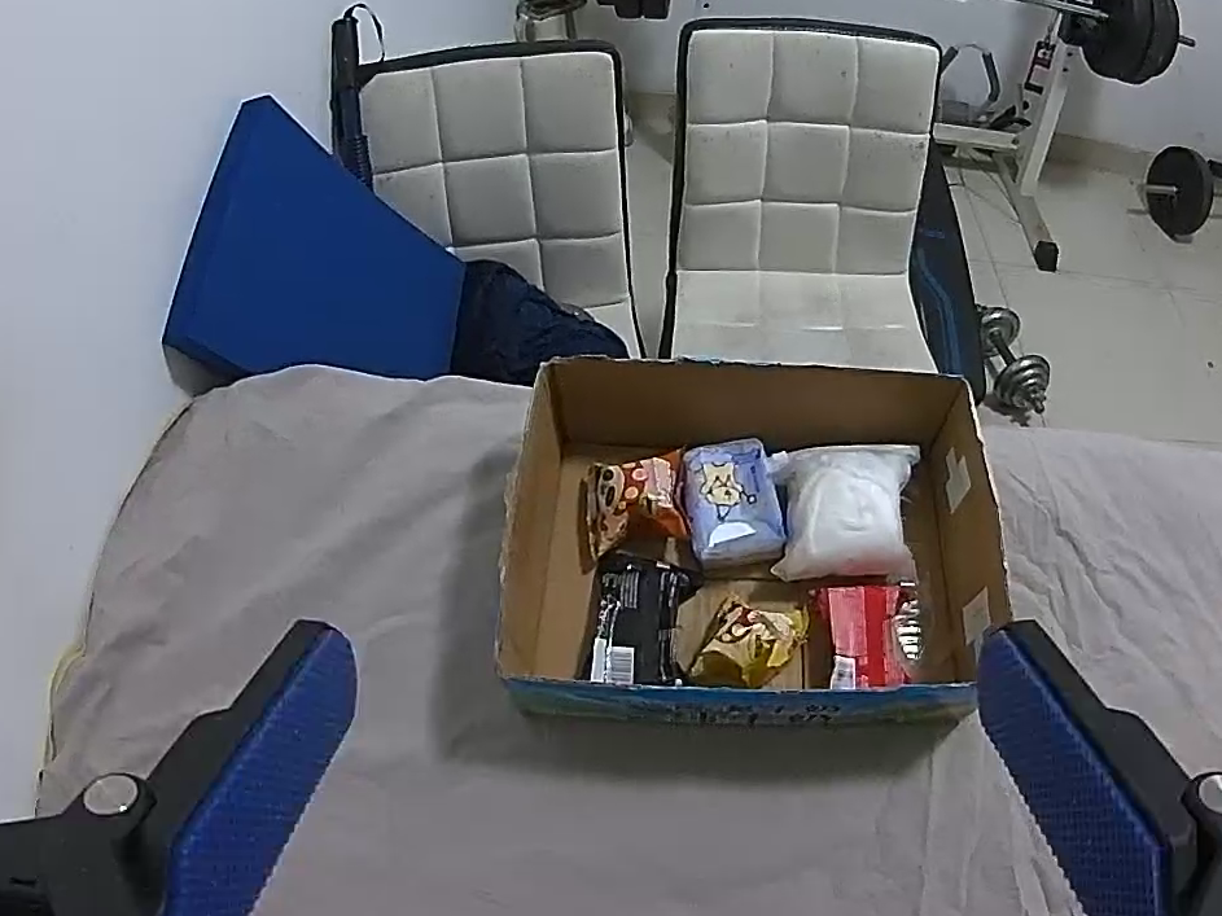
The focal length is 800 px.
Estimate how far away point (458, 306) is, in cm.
111.0
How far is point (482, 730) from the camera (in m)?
0.540
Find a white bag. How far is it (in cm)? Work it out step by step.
Pixel: (846, 509)
Opposite edges: (843, 446), (843, 578)
Size in the image = 578 − 446 = 132 px
Actual size ≈ 10.6 cm
Distance = focal length × actual size ÷ size in the image = 800 × 10.6 ÷ 132 = 64.2 cm
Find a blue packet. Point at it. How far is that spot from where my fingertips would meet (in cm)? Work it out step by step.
Where the fingertips would meet: pixel (659, 604), depth ≈ 13.1 cm
Blue packet: pixel (727, 502), depth ≈ 63.4 cm
Forward = object depth − fingertip depth = 63.4 − 13.1 = 50.3 cm
Right of the fingertips ≈ 5.4 cm
Down from the fingertips ≈ 4.9 cm
Distance = √(forward² + right² + down²) = √(50.3² + 5.4² + 4.9²) = 50.8 cm
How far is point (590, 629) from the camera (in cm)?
59.2
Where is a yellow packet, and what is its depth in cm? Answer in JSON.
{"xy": [748, 639], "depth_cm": 54.4}
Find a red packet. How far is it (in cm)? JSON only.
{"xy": [863, 639], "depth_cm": 55.4}
